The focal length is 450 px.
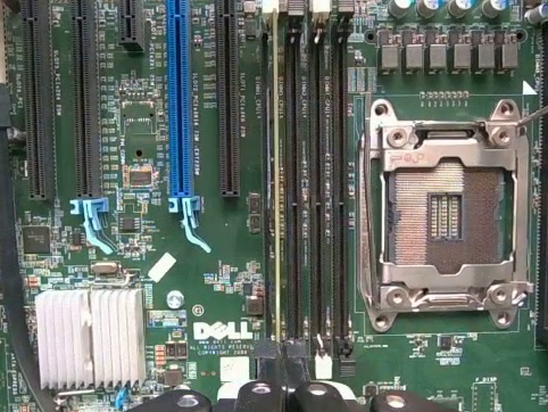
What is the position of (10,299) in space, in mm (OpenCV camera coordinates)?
(-115, 41, 188)

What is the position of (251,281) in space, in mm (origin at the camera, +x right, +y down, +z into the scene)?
(-10, 34, 201)

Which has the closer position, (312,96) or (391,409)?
(391,409)

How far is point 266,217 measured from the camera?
0.198 m

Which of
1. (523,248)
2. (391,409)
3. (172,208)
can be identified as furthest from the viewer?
(523,248)

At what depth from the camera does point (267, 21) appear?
18.2cm

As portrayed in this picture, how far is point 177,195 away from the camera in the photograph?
0.188 m

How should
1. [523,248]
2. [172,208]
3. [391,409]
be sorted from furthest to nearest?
[523,248] > [172,208] > [391,409]

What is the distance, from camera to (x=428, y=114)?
0.202 meters

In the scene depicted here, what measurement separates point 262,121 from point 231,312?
0.086 metres

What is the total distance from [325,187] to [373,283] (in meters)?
0.048

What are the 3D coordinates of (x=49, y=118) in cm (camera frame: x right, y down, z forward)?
(-9.8, -3.8, 19.1)

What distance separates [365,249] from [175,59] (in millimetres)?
116

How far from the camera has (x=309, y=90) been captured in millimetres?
198

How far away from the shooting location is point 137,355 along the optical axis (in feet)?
0.621

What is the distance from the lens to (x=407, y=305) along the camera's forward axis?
0.656ft

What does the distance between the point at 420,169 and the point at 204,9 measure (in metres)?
0.118

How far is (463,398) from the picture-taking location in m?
0.209

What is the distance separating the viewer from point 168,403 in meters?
0.097

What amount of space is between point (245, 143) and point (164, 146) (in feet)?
0.117

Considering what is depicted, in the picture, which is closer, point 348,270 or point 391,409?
point 391,409

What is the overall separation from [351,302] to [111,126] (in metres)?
0.133
